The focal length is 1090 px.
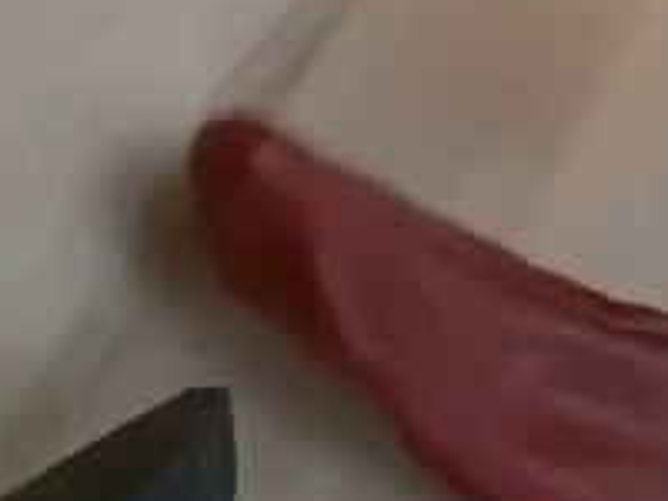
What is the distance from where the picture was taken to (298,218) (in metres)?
0.130

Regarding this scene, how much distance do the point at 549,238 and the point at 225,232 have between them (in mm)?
73

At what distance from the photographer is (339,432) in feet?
0.544

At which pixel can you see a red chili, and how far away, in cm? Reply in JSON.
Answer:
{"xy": [516, 392], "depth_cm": 14.4}

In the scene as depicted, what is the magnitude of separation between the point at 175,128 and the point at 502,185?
0.056 m

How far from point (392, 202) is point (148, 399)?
4.4 cm

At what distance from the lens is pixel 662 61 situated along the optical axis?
19.7cm

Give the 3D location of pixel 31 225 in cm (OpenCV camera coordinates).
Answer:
(-3.9, -0.3, 14.8)

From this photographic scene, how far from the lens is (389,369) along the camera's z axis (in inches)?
5.39

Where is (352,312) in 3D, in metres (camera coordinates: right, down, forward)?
(0.003, 0.008, 0.134)

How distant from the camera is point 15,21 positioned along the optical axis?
14.8cm

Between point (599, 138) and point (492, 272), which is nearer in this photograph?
point (492, 272)

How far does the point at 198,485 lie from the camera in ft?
0.306

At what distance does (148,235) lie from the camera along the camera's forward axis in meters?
0.154

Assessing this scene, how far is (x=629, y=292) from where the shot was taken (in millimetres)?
192

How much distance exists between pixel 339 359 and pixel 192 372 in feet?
0.095
